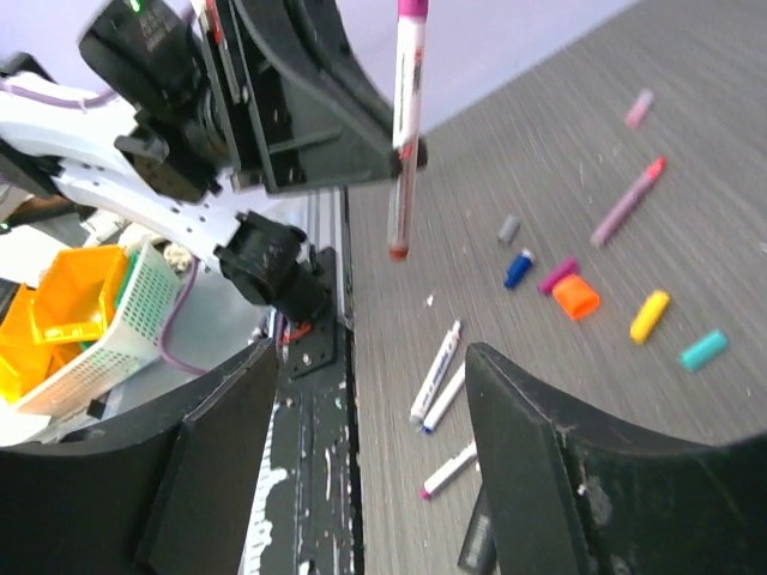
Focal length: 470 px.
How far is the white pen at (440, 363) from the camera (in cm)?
44.9
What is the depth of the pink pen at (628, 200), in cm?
44.5
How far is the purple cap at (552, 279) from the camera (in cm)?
41.0
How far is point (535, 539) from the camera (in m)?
0.085
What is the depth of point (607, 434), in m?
0.073
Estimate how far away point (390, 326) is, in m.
0.522
